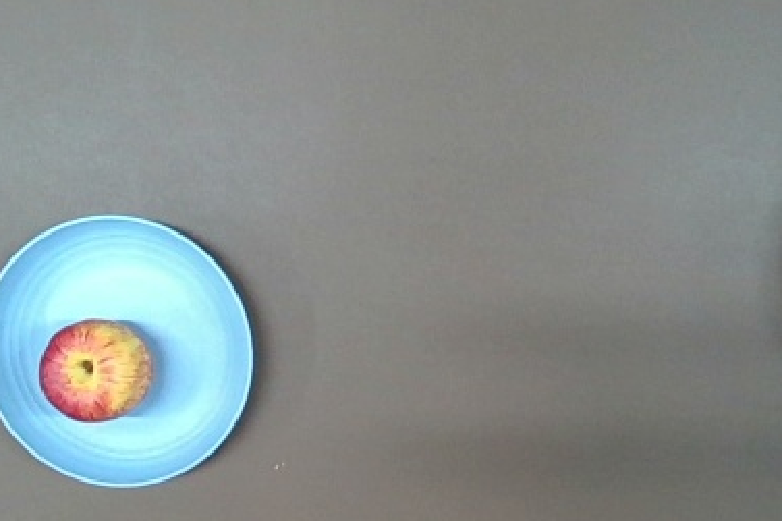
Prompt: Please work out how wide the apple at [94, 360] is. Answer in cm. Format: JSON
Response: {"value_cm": 7.4}

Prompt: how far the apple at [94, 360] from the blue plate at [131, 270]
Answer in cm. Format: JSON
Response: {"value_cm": 8.2}

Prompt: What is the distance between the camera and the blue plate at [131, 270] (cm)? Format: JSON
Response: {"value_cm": 59.2}

